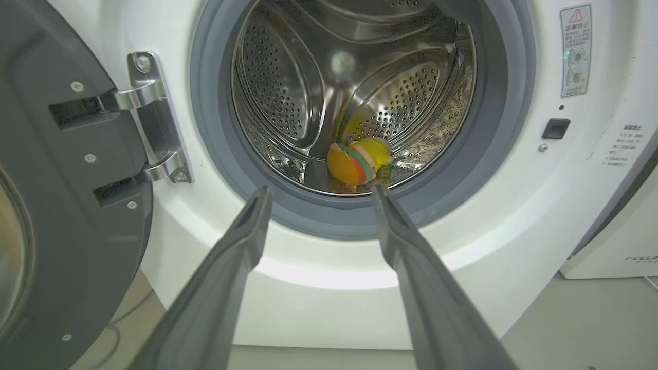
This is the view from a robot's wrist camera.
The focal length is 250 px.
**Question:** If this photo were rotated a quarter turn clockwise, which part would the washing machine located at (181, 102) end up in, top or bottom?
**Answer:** top

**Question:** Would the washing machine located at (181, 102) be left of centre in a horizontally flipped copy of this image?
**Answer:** no

